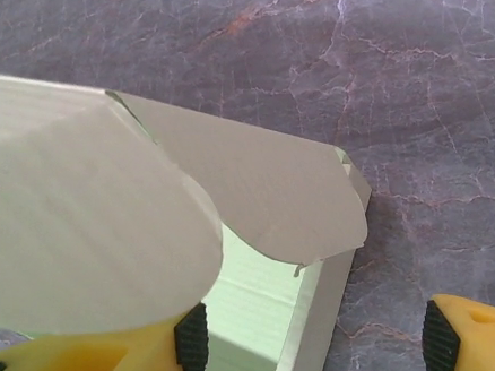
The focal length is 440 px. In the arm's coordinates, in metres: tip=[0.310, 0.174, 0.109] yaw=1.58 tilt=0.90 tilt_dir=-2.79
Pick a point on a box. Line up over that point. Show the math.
Box: pixel (111, 209)
Where the gripper would land: (404, 319)
Error right in the image ≈ -0.014 m
Error up in the image ≈ 0.013 m
Image right, in the arm's axes = (cos(yaw), sin(yaw)) = (cos(1.58), sin(1.58)) = (-0.009, 1.000)
Image up, in the arm's axes = (-sin(yaw), cos(yaw)) = (-1.000, -0.009)
Move = error right × image right + error up × image up = -0.014 × (-0.009, 1.000) + 0.013 × (-1.000, -0.009) = (-0.013, -0.014) m
Target = tip + move = (0.310, 0.174) + (-0.013, -0.014) = (0.297, 0.160) m
Distance to move = √((-0.013)² + (-0.014)²) = 0.019 m
Lined up to begin with (within 0.02 m)? 0.019 < 0.02, so yes
